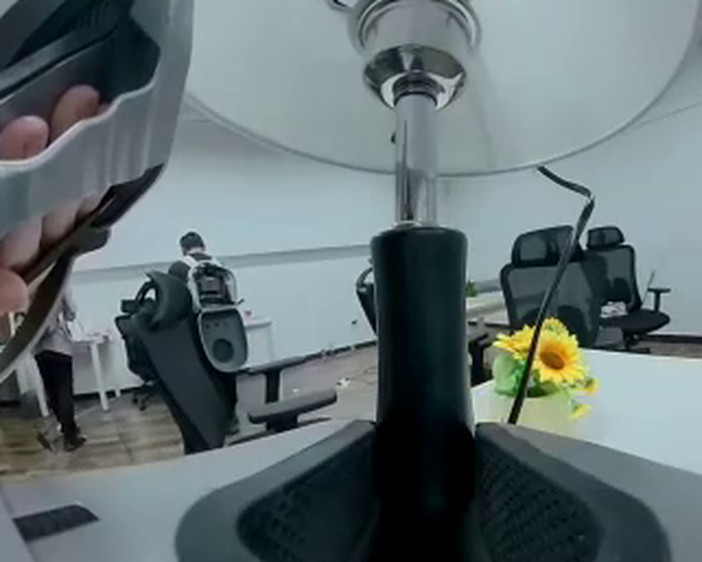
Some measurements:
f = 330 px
Answer this for the image: the surface at <668, 445> closer to the camera than the surface at <523, 296>?
Yes.
Please determine how far apart the surface at <215, 416> and the surface at <186, 127> are.
About 427 cm, straight-line.
Which is the far one, the surface at <348, 396> or the surface at <186, 127>?
It's the surface at <186, 127>.
Is the surface at <687, 320> located more distant from the camera compared to the surface at <298, 256>?
No.
